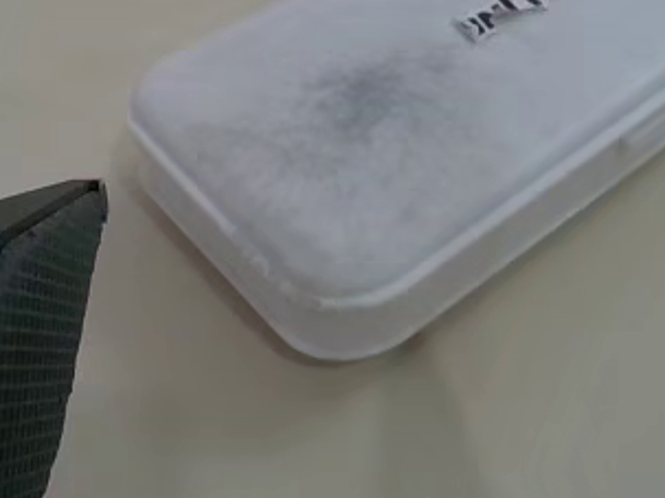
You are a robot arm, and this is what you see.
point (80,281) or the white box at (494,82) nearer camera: Point (80,281).
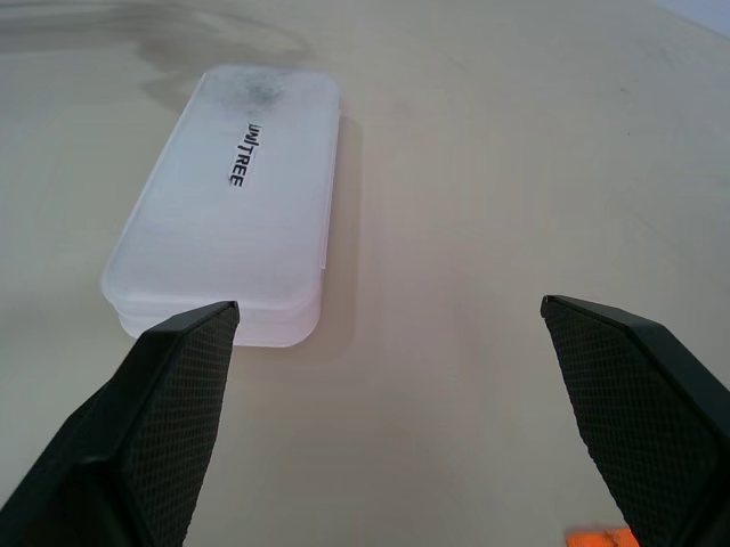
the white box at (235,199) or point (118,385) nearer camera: Point (118,385).
